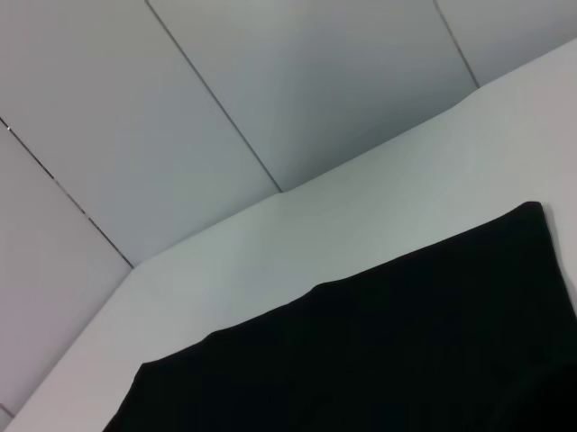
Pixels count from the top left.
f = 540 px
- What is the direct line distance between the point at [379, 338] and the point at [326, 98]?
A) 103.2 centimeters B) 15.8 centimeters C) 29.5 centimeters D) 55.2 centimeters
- D
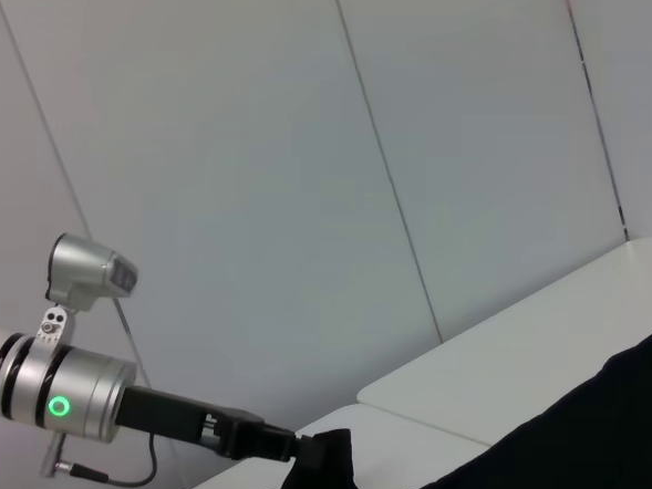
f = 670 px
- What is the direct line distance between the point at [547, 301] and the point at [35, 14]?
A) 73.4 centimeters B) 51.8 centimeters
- A
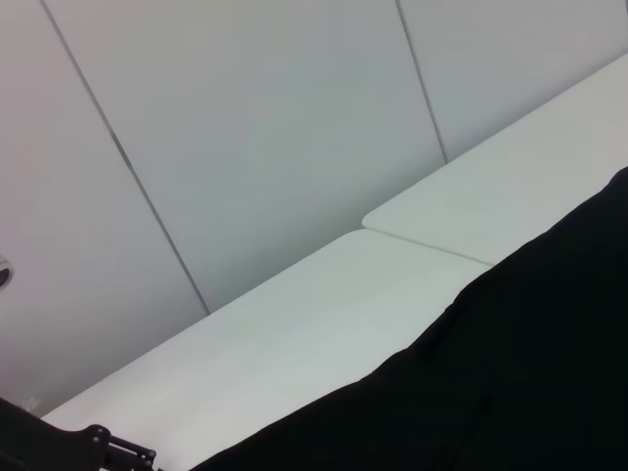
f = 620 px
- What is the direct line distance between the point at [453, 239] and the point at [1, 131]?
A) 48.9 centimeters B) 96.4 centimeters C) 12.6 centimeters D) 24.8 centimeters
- A
